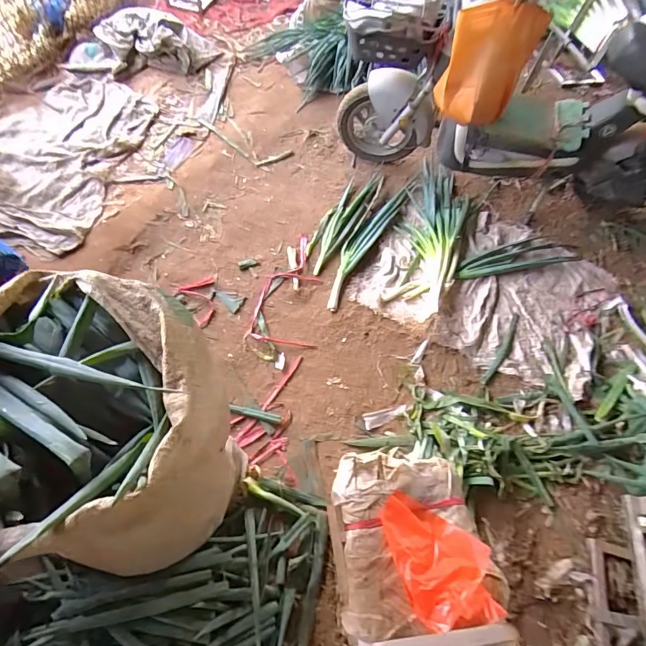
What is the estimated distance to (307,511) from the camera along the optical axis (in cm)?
100.3

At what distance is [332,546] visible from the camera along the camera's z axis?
97.2cm

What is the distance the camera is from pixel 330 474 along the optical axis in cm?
107.2

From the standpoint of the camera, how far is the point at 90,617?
2.426 ft

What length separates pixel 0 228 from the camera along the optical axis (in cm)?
127.9

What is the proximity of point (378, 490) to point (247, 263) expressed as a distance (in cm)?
86.1

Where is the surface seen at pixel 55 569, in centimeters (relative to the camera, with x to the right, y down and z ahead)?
(-56.9, 52.5, 83.9)

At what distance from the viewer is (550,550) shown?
1.029 m

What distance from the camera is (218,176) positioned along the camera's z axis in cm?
155.3

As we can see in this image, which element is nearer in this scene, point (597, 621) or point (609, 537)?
point (597, 621)

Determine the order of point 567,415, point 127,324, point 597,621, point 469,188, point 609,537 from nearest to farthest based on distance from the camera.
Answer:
point 127,324 → point 597,621 → point 609,537 → point 567,415 → point 469,188

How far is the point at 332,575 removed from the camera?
946mm

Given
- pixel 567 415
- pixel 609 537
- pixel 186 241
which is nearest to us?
pixel 609 537

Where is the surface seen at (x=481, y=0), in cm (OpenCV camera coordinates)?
(40.8, -83.6, 103.1)

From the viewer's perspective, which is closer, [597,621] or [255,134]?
[597,621]

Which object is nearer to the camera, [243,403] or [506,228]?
[243,403]

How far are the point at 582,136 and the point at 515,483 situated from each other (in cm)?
113.6

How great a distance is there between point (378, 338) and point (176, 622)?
863mm

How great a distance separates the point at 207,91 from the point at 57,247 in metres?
1.056

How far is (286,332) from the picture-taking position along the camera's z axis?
4.186 ft

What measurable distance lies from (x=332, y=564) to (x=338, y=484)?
0.273 metres

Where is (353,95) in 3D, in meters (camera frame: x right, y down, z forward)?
(0.108, -0.820, 1.427)

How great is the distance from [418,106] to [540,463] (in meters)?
1.172
